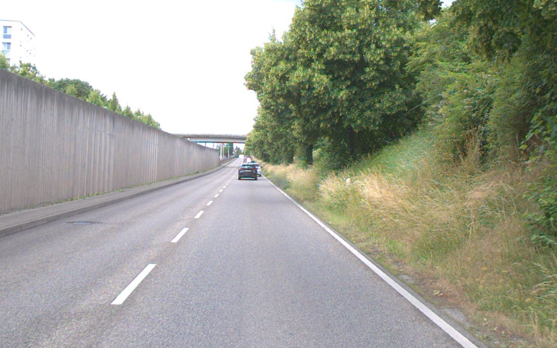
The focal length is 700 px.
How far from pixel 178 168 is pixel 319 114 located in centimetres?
3339

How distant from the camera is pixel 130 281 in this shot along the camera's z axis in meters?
9.07

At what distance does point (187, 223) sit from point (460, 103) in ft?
24.1

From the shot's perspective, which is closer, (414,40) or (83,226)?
(83,226)

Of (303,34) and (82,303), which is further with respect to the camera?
(303,34)

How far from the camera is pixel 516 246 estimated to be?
9026 mm

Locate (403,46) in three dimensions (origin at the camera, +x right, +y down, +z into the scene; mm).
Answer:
(4704, -4567, 26286)

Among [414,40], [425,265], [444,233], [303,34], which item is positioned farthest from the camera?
[303,34]

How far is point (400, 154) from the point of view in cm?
2257

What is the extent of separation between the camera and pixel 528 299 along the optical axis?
7.46 metres

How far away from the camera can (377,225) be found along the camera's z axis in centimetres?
1548

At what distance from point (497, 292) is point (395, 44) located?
1955cm

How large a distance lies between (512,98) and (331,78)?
1431 centimetres

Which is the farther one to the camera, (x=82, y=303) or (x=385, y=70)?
(x=385, y=70)

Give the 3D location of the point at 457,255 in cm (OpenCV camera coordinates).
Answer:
(269, 116, 1060)

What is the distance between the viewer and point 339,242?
13.9 metres

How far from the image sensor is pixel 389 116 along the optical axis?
26.9 m

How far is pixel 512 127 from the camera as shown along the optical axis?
13.0 m

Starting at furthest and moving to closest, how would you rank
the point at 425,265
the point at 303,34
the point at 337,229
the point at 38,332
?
the point at 303,34, the point at 337,229, the point at 425,265, the point at 38,332

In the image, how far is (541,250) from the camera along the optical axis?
872 centimetres

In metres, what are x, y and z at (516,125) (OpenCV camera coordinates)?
(4.45, -0.87, 13.17)

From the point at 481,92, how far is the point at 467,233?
5.11m

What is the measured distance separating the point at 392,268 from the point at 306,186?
79.0 feet
